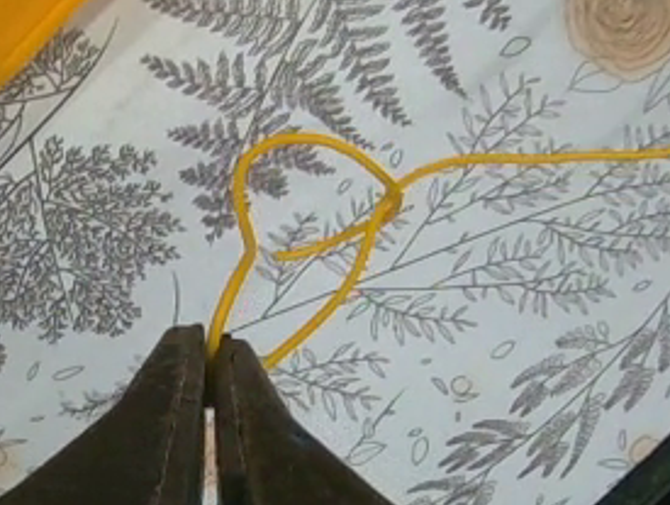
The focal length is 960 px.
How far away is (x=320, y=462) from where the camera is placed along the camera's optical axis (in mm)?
94

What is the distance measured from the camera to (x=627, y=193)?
0.30 metres

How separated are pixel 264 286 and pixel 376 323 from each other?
36mm

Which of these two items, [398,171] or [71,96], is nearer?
[71,96]

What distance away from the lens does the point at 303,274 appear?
0.909 feet

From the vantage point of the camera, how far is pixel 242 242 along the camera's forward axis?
0.27 metres

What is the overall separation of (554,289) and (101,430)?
217 millimetres

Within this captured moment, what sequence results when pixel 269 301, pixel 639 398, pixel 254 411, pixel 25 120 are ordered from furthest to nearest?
pixel 639 398 → pixel 269 301 → pixel 25 120 → pixel 254 411

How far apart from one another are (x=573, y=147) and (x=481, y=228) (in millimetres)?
36

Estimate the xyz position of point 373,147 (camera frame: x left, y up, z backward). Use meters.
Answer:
(-0.010, 0.030, -0.274)

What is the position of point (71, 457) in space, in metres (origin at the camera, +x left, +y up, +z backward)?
(0.026, -0.020, -0.092)

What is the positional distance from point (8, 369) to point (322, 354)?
0.298 feet

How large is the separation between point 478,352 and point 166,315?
3.73 inches

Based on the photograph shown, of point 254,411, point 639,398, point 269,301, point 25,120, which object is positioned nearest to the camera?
point 254,411

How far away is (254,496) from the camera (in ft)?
0.27

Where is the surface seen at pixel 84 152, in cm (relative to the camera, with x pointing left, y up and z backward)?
(6.9, 2.7, -25.5)

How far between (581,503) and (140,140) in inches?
7.09

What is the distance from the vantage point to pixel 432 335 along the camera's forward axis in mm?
290

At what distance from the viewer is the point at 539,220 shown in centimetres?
29.1

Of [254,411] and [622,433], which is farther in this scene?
[622,433]

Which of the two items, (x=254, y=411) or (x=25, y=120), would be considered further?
(x=25, y=120)

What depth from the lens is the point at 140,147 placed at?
258 millimetres

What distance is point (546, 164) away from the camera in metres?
0.29
